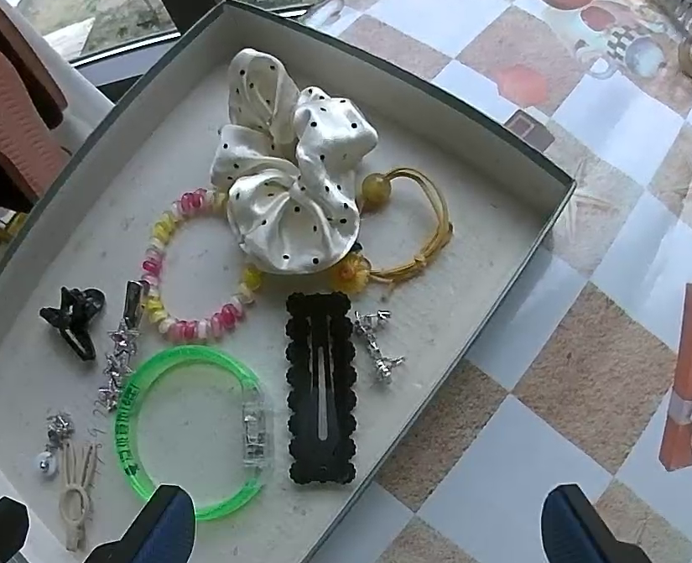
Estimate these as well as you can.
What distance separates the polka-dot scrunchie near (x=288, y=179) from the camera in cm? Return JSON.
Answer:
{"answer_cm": 22.2}
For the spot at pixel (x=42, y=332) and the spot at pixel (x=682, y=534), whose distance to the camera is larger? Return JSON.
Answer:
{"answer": "spot at pixel (x=42, y=332)"}
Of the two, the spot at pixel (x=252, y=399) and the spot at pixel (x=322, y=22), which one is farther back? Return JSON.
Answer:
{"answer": "spot at pixel (x=322, y=22)"}
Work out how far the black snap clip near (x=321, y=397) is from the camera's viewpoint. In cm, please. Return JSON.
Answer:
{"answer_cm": 21.6}
